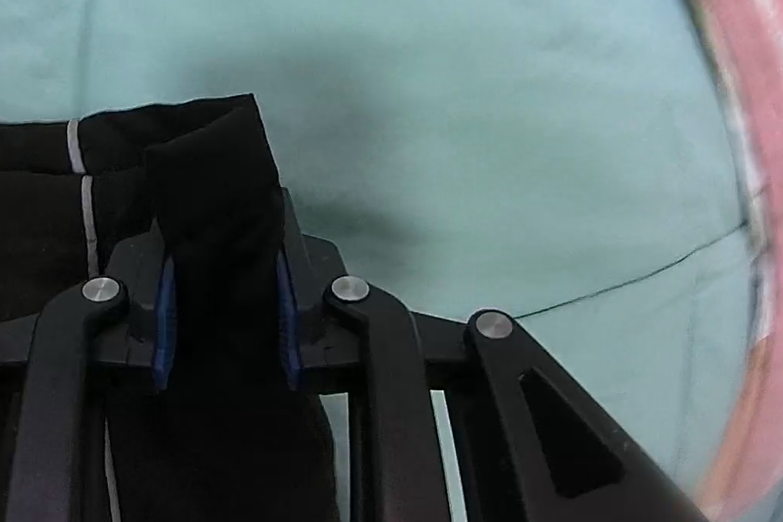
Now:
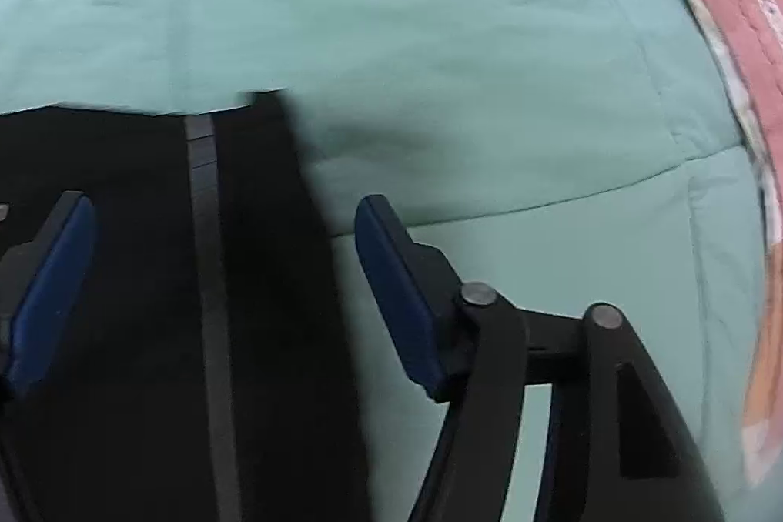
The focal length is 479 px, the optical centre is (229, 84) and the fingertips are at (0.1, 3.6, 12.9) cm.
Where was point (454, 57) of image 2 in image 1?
[466, 113]
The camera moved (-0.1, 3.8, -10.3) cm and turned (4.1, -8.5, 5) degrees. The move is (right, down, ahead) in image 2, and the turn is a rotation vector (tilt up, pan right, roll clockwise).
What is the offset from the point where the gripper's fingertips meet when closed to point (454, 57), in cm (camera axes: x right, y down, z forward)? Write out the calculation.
Same point in image 1: (466, 113)
Lens distortion: large, but it has little effect on this depth
With the camera's turn undone = (466, 113) rotated by (-4.1, 8.5, -5) degrees = (567, 126)
Shift in x = 567 − 454 = 113 px
Pixels from centre = 567 − 229 = 338 px
Depth = (focal length × move right − pixels from centre × move ahead) ÷ shift = (479 × (-0.1) − 338 × (-10.3)) ÷ 113 = (-47.9 − (-3481.4)) ÷ 113 = 3433.5 ÷ 113 = 30.4 cm
Right of the camera ≈ 15.5 cm
Down from the camera ≈ -1.9 cm
From the fingertips = (right, down, depth) − fingertips = (15.5, -1.9, 30.4) − (0.1, 3.6, 12.9) = (15.4, -5.5, 17.5) cm
If I closed now, would that point be between the fingertips? no
